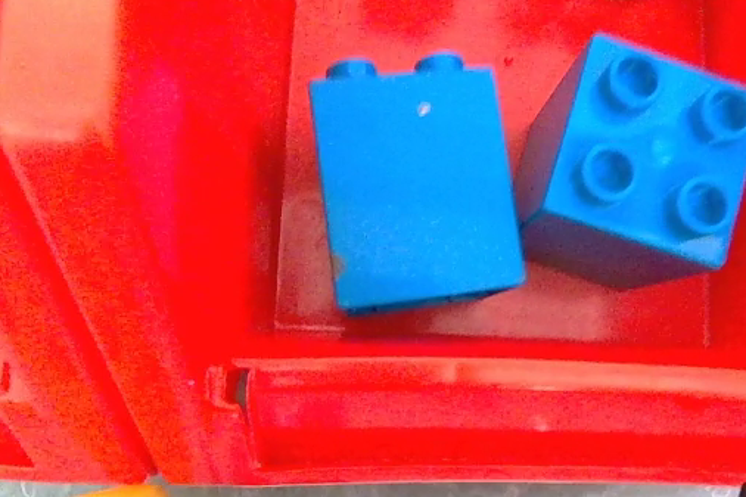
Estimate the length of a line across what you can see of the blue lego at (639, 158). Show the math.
Physical size ≈ 4.5 cm
Edge pixels: (598, 282), (672, 61)
Size in pixels = √((672 - 598)² + (282 - 61)²) = 233 px
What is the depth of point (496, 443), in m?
0.09
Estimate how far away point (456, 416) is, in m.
0.09
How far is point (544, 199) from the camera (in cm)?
9.2
